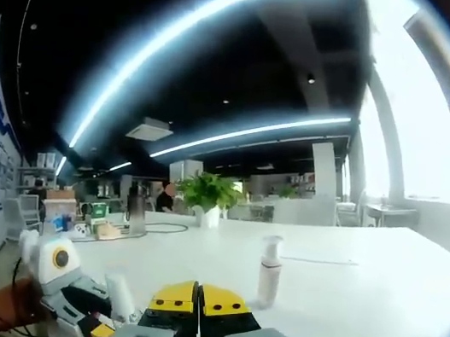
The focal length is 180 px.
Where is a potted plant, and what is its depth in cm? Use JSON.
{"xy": [209, 193], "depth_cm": 96.4}
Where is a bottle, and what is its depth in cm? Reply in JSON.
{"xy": [270, 268], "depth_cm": 24.9}
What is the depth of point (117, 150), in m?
4.995
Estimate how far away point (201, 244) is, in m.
0.700
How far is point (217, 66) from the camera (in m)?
2.119
